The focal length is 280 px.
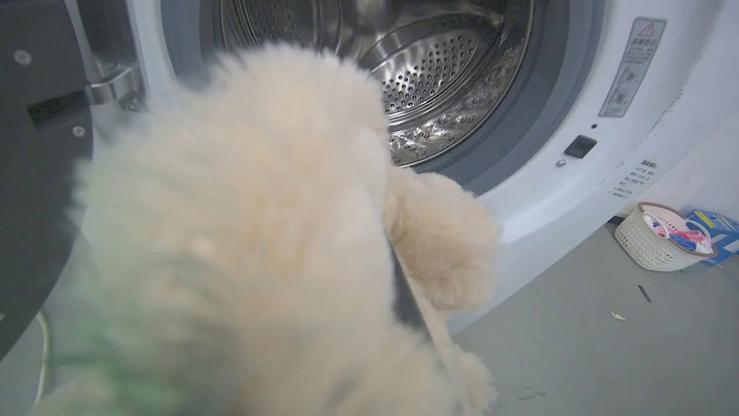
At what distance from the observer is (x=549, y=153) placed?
0.923 feet

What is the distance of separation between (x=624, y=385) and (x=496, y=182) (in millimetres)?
763

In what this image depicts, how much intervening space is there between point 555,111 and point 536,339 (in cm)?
65.1

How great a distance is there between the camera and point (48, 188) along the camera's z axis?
19.2cm

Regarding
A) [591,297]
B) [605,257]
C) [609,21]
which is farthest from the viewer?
[605,257]

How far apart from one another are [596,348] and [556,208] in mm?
662

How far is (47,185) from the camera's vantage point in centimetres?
19.0

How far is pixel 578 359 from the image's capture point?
66.6 cm

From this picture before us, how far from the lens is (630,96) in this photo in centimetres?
23.7

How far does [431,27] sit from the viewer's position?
0.535 meters

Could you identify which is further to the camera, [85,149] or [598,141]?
[598,141]

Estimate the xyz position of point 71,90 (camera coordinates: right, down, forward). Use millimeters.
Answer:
(-196, -74, 180)

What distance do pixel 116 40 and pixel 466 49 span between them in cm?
55.3

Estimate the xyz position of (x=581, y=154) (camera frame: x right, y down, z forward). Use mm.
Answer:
(219, -47, 279)

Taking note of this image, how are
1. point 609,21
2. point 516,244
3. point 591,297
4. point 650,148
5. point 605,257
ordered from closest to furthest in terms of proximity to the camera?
point 609,21 → point 650,148 → point 516,244 → point 591,297 → point 605,257

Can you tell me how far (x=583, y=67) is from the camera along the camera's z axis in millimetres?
219

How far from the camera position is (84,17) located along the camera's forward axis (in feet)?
0.610

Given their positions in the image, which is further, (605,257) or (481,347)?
(605,257)

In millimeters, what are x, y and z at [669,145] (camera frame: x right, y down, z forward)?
(286, -52, 249)

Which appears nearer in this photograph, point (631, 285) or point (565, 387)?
point (565, 387)

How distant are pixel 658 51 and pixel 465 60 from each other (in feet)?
1.287

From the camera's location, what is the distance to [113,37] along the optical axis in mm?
203

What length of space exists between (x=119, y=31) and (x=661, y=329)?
1.361 meters
